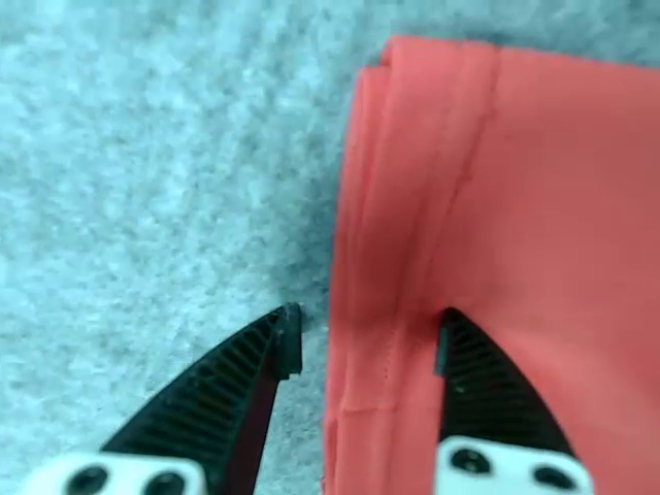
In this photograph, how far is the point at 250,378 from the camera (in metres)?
0.10

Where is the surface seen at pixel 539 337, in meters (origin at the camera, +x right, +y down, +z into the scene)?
(0.057, 0.025, 0.121)

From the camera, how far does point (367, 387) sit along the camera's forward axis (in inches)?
4.83

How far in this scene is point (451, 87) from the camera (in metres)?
0.09

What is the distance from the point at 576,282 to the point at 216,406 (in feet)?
0.28

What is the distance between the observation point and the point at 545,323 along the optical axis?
119 millimetres

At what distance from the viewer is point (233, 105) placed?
9.1 cm

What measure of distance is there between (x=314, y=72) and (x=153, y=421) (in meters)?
0.07

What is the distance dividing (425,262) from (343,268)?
0.02 m

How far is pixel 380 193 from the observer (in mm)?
95

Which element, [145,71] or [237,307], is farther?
[237,307]

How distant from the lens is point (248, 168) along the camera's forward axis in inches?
3.87

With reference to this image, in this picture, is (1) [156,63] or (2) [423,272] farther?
(2) [423,272]

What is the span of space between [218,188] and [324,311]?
0.04 metres

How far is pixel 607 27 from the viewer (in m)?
0.09

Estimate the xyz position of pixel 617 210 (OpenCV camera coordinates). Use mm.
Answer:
(65, -7, 102)

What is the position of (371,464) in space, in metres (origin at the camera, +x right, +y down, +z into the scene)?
(0.015, 0.064, 0.135)

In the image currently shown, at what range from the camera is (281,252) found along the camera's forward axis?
10.9 cm

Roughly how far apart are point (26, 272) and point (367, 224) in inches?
3.18

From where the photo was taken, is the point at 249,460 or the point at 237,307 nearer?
the point at 249,460
